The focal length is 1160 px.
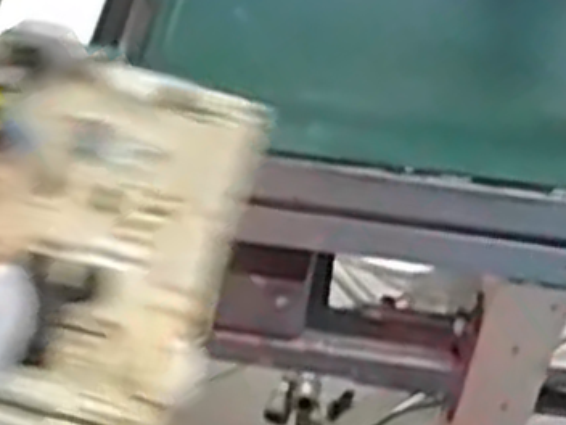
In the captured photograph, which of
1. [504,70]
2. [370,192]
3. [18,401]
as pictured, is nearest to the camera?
[18,401]

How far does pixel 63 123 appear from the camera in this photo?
389 mm

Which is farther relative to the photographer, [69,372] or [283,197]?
[283,197]

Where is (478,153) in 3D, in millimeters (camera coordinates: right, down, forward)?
(88, -26, 519)

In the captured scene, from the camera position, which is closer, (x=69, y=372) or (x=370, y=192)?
(x=69, y=372)

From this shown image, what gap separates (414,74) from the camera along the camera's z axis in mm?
563

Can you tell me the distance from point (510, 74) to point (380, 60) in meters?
0.064

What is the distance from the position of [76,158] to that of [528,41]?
11.33 inches

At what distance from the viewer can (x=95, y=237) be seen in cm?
36.8

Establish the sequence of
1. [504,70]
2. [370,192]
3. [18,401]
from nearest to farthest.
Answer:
[18,401] < [370,192] < [504,70]

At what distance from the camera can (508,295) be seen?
0.561 metres

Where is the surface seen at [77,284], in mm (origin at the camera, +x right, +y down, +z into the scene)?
(-62, 22, 353)

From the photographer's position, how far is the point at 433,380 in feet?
2.053

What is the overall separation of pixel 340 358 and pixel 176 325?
0.282 meters

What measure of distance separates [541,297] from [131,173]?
24.8 centimetres

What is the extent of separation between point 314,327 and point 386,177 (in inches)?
5.78

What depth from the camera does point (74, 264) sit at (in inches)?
14.00

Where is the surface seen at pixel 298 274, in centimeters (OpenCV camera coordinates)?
(0.8, 3.1, 57.1)

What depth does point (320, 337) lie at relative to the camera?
2.050 feet

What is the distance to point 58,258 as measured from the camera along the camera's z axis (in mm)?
353

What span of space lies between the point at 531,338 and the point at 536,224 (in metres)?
0.089

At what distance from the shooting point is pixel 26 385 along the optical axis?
33.6 cm

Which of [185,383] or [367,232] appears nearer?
[185,383]
